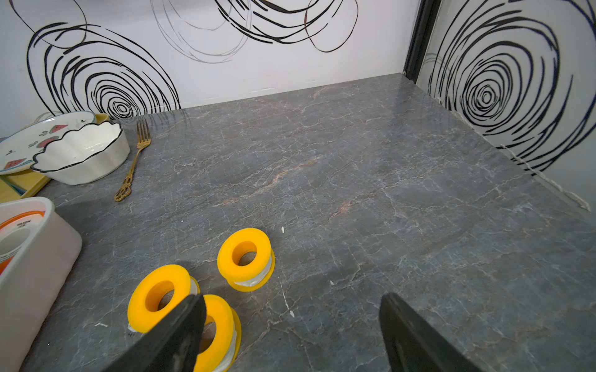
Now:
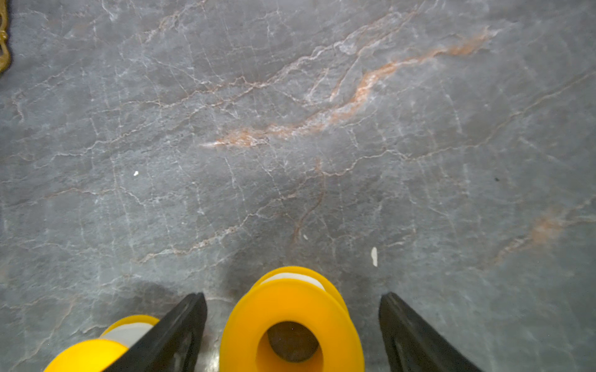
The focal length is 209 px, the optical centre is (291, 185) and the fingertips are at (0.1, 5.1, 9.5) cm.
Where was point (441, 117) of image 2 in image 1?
[303, 182]
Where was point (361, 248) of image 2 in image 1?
[277, 228]
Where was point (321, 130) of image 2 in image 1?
[260, 193]
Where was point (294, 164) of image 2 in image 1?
[250, 205]
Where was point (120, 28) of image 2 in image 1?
[181, 175]
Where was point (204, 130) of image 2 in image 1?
[213, 201]
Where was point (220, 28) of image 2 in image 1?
[221, 170]
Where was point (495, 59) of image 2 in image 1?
[319, 164]
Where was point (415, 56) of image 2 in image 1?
[292, 167]
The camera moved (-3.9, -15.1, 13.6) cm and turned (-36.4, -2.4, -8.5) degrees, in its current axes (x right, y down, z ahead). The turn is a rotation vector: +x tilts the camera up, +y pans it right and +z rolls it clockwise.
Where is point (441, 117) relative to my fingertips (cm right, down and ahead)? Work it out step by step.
Match in image 1: (303, 182)
Lens distortion: small
Without the rotation = (303, 182) rotated by (36.4, 2.4, 8.5) degrees = (329, 30)
Shift in x = 329 - 441 = -112 px
Pixels from centre = 329 - 291 = 38 px
Depth = (focal length * move right - pixels from centre * move ahead) / shift = (209 * (-3.9) - 38 * 13.6) / (-112) = (-815.1 - 516.8) / (-112) = -1331.9 / (-112) = 11.9 cm
Right of the camera ≈ 8.6 cm
Down from the camera ≈ -3.6 cm
Offset = (right, down, depth) - fingertips = (8.6, -3.6, 11.9) - (0.1, 5.1, 9.5) = (8.5, -8.7, 2.4) cm
Between the fingers? no
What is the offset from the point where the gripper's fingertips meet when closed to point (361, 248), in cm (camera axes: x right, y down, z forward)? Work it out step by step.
Match in image 1: (277, 228)
Lens distortion: small
Without the rotation = (277, 228) rotated by (36.4, 2.4, 8.5) degrees = (289, 87)
Shift in y = 87 - 248 = -161 px
Pixels from centre = 87 - 185 = -98 px
Depth = (focal length * move down - pixels from centre * move ahead) / shift = (209 * (-15.1) - (-98) * 13.6) / (-161) = (-3155.9 - (-1332.8)) / (-161) = -1823.1 / (-161) = 11.3 cm
Right of the camera ≈ 3.8 cm
Down from the camera ≈ 3.2 cm
Offset = (right, down, depth) - fingertips = (3.8, 3.2, 11.3) - (0.1, 5.1, 9.5) = (3.7, -1.9, 1.8) cm
Between the fingers? no
